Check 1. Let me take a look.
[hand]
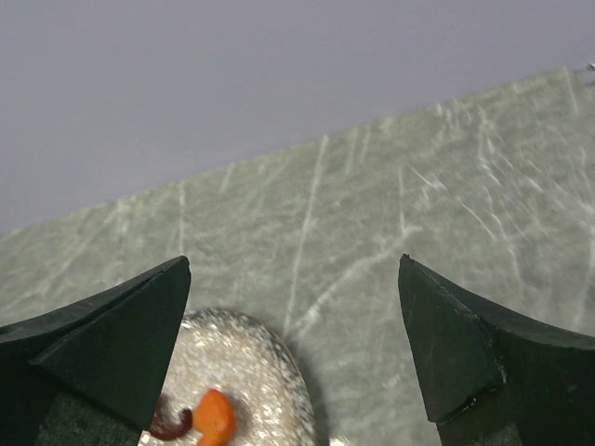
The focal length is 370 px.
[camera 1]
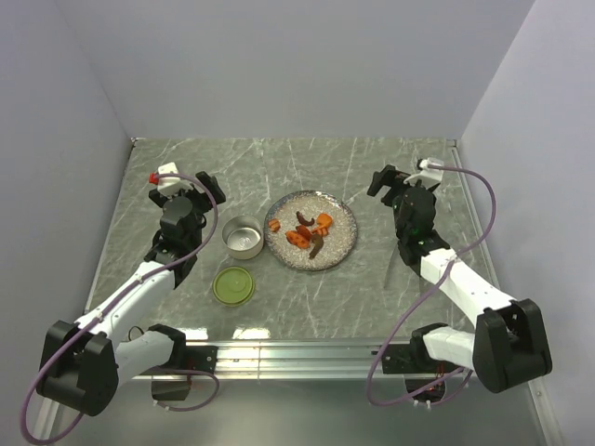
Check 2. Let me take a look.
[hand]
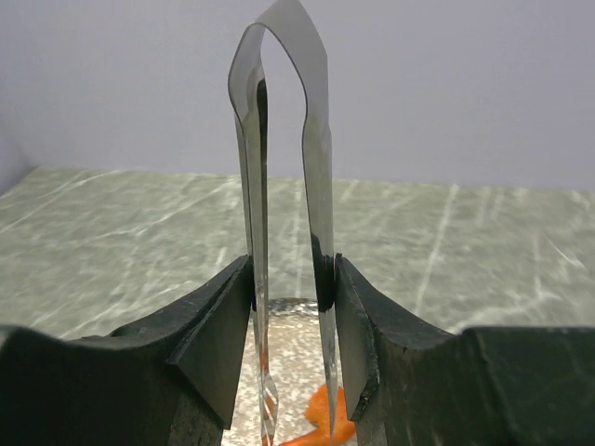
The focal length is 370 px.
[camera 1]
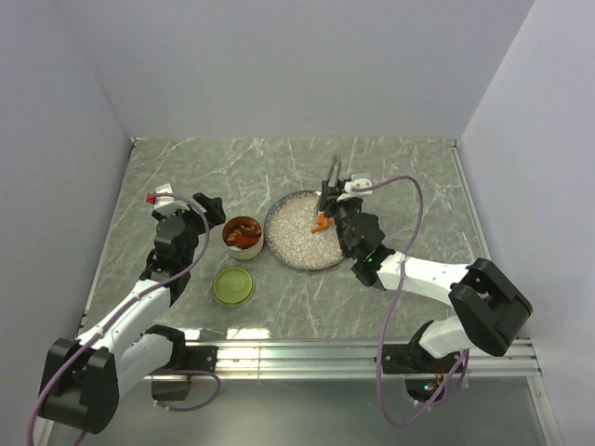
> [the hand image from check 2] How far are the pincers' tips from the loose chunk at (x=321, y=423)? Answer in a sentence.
I estimate 0.215m.
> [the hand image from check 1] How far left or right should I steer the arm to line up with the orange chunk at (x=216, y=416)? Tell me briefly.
0.073m to the left.
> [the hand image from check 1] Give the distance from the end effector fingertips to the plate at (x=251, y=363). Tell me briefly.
roughly 0.251m
